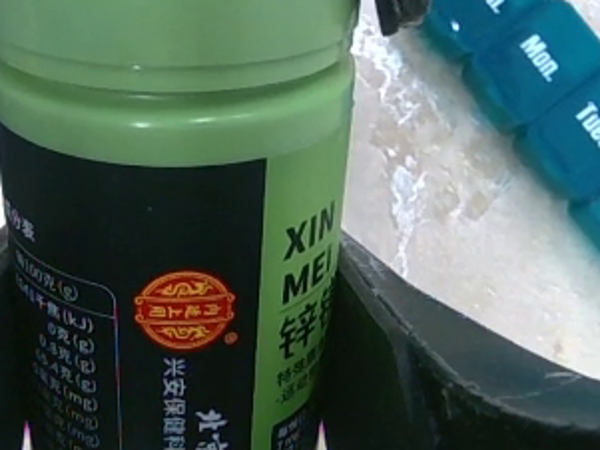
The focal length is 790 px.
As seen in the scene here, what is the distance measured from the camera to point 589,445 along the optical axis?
52 millimetres

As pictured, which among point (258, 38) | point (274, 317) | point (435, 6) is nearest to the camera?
point (258, 38)

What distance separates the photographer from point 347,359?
0.118m

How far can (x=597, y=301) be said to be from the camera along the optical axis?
0.928 ft

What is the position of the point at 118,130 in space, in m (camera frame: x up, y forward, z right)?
(0.011, 0.086, -0.020)

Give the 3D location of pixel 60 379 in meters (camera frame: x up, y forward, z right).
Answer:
(-0.021, 0.107, -0.033)

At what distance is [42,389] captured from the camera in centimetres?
11.1

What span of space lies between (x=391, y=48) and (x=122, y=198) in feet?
0.664

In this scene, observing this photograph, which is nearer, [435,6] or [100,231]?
[100,231]

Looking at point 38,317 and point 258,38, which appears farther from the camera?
point 38,317

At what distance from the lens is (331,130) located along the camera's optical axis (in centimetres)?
9.9

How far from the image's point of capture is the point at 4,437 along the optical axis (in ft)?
0.372

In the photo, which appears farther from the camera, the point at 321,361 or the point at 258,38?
the point at 321,361

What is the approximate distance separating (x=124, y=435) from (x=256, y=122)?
4.8 centimetres

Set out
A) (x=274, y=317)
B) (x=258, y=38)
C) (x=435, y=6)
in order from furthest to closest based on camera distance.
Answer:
1. (x=435, y=6)
2. (x=274, y=317)
3. (x=258, y=38)

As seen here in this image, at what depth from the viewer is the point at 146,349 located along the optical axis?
0.100 meters

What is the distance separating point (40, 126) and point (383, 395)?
2.05 inches

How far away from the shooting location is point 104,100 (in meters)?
0.086

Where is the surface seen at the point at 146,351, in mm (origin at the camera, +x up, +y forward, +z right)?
(-16, 100, -20)

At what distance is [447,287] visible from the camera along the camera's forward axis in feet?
0.904

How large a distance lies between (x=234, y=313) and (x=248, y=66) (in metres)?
0.032

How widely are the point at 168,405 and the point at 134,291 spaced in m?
0.018

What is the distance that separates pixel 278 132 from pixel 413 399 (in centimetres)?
3.3
